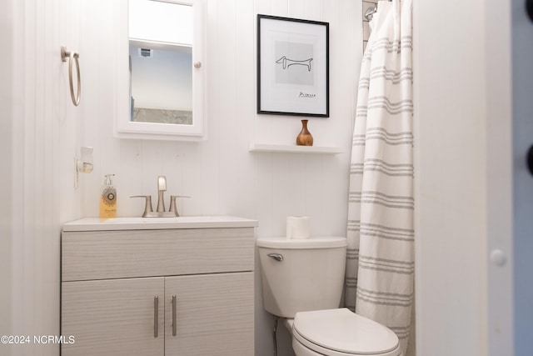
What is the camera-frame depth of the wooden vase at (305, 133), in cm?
186.9
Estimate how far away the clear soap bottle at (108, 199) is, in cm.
158.8
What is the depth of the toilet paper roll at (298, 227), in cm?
176.1
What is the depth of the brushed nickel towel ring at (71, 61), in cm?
127.6
